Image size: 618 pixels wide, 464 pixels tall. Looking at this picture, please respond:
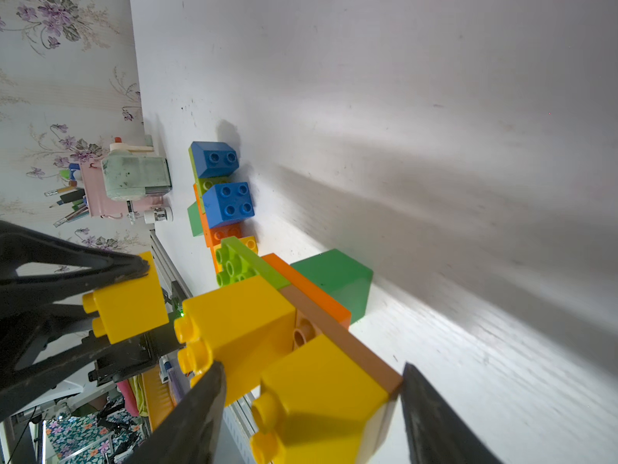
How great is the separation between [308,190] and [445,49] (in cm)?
10.2

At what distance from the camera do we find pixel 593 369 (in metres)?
0.091

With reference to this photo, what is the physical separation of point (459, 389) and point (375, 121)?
13.1cm

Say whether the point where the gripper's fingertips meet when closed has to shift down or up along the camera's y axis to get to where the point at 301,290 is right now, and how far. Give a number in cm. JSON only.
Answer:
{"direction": "up", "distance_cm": 2.5}

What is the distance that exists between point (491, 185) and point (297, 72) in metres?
0.128

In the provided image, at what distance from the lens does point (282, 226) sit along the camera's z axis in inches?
8.27

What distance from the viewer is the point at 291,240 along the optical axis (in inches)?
8.06

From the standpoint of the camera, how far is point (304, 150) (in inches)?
6.90

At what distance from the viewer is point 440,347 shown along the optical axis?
0.429 ft

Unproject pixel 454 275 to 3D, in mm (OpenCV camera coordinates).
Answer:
(66, 18, 119)

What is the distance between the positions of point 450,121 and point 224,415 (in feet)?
1.654

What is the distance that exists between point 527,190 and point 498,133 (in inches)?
0.87

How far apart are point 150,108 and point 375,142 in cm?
47.4

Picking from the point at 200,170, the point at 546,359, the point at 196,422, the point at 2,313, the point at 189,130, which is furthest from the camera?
the point at 189,130

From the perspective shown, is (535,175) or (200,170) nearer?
(535,175)

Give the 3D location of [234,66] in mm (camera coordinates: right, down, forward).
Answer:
(-64, -132, 222)

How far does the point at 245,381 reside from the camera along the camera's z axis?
3.94 inches

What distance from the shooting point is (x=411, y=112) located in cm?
11.9

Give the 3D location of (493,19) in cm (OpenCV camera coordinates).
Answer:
(6.5, -7.0, 9.2)

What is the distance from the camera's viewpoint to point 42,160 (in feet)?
1.670

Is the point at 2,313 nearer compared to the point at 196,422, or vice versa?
the point at 196,422

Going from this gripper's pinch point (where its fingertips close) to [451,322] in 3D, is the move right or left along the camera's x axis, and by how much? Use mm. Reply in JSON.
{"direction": "right", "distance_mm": 68}

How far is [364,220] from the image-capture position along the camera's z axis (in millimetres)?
150

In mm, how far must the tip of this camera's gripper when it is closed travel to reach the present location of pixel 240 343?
28

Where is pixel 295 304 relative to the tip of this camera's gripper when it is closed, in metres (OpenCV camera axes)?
(-0.005, -0.023, 0.010)

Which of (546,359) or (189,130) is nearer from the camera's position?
(546,359)

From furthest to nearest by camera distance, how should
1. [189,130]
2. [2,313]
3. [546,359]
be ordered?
[189,130] > [2,313] > [546,359]
